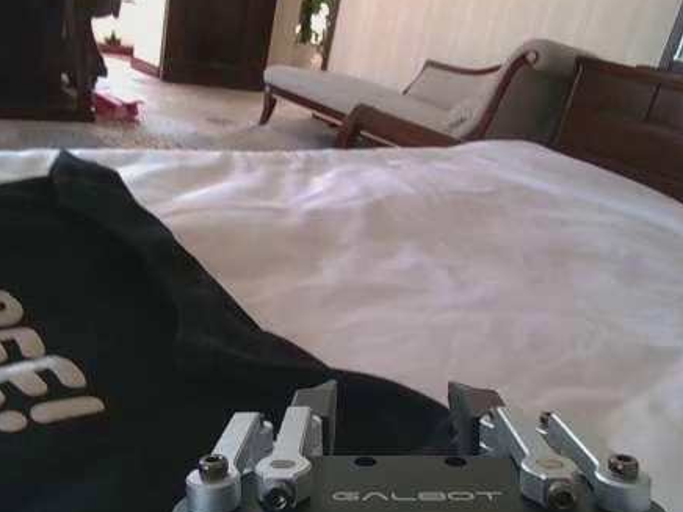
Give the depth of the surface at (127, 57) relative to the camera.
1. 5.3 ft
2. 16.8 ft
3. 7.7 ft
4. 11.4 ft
2.
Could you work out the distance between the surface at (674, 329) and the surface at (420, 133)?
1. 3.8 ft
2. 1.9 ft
1.
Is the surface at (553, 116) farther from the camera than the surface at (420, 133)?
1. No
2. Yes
2.
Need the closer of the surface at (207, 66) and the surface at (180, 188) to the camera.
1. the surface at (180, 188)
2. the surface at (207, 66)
1.
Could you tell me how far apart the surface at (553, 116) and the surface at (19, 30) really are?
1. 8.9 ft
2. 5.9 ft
1.
